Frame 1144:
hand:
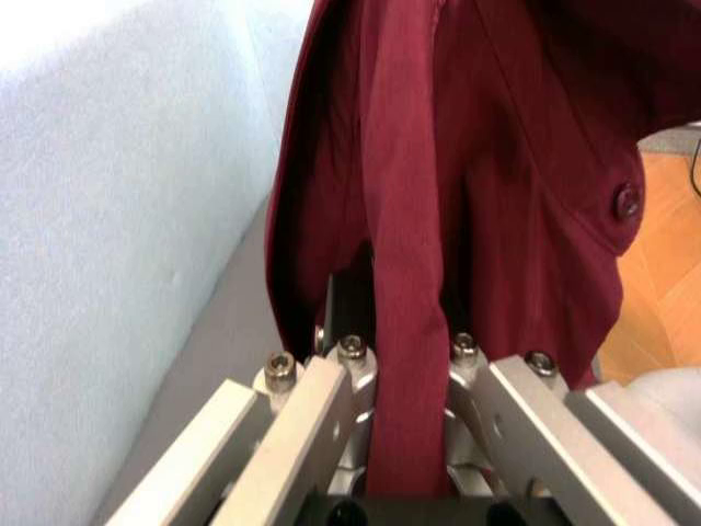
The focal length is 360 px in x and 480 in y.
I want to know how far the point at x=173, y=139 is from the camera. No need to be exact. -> Approximately 53 centimetres
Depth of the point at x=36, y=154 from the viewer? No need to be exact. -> Approximately 37 centimetres
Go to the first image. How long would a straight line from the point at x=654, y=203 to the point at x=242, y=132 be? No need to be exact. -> Approximately 124 centimetres
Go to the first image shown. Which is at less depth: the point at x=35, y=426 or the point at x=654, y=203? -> The point at x=35, y=426
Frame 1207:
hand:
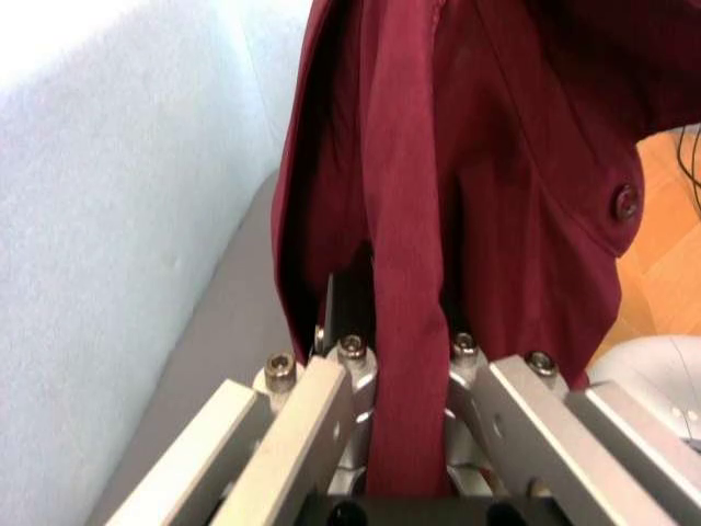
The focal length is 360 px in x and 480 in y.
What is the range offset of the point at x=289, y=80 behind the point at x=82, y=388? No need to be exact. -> Approximately 27 centimetres
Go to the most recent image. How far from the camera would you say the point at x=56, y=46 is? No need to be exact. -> Approximately 41 centimetres
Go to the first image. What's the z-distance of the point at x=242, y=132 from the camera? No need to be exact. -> Approximately 68 centimetres
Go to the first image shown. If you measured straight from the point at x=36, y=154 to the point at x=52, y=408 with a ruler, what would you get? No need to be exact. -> Approximately 22 centimetres
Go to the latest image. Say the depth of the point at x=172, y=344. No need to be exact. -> Approximately 60 centimetres
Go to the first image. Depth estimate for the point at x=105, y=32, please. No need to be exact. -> Approximately 43 centimetres
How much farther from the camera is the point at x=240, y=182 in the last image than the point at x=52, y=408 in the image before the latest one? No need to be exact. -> 34 centimetres
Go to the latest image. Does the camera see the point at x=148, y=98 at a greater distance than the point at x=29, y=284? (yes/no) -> Yes
